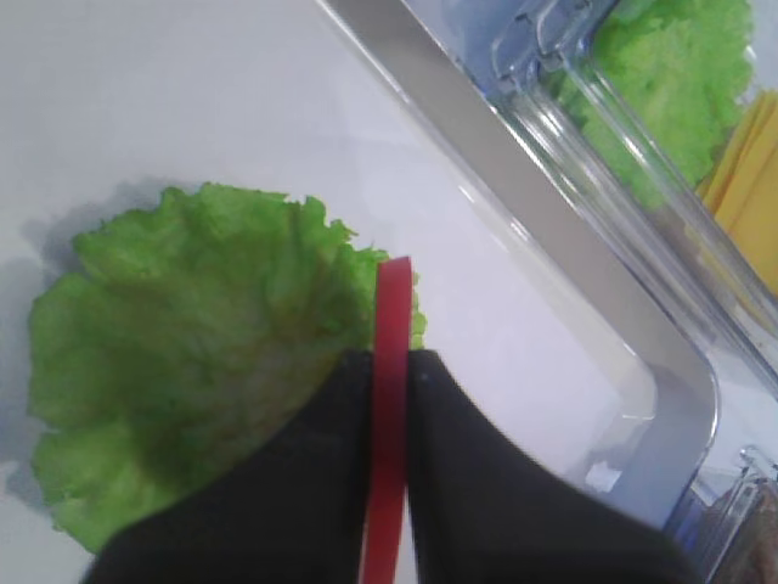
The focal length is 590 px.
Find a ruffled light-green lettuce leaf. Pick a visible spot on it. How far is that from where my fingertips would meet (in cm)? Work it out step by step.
Where the fingertips would meet: at (390, 395), depth ≈ 12.2 cm
Ruffled light-green lettuce leaf: at (184, 353), depth ≈ 14.5 cm
Forward = object depth - fingertip depth = 14.5 - 12.2 = 2.3 cm
Right of the fingertips ≈ -5.0 cm
Down from the fingertips ≈ -0.6 cm
Total distance = √(forward² + right² + down²) = √(2.3² + (-5.0)² + (-0.6)²) = 5.5 cm
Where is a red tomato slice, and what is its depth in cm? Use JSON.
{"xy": [394, 316], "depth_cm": 12.1}
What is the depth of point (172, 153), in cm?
18.6
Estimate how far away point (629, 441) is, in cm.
27.2
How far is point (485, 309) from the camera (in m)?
0.239
